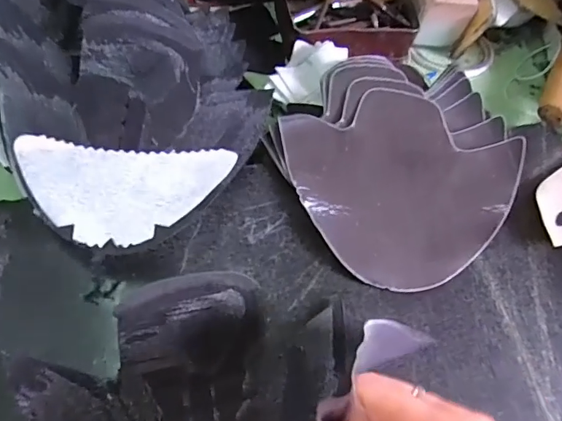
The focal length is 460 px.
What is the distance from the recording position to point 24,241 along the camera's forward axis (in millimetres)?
314

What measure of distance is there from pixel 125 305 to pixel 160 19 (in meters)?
0.226

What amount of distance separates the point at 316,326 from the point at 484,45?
0.376 meters

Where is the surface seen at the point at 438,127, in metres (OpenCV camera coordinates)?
(0.132, -0.069, 0.386)

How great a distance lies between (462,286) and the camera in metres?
0.339

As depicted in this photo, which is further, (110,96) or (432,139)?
(432,139)

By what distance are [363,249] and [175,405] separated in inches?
6.41

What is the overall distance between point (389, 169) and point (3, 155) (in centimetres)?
28.5

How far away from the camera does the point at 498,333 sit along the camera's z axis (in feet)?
1.070

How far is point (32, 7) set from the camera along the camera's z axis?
35.1cm

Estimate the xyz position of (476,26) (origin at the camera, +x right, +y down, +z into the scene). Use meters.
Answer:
(0.193, -0.182, 0.455)

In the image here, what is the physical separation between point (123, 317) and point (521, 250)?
0.973 ft

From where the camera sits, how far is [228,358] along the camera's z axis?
0.939 ft

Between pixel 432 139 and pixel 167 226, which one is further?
pixel 432 139

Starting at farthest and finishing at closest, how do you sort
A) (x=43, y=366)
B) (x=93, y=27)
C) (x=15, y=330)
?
(x=93, y=27) → (x=15, y=330) → (x=43, y=366)

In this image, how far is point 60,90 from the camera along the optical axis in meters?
0.335

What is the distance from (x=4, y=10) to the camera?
1.086ft

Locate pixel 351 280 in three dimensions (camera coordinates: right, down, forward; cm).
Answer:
(5.0, 5.1, 32.9)

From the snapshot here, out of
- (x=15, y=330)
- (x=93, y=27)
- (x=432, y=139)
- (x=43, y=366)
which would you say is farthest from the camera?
(x=432, y=139)

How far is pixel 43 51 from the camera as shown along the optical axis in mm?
337

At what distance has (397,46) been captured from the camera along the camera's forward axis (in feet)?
1.487

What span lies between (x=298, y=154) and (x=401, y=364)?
0.560 feet

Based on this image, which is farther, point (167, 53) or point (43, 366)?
point (167, 53)
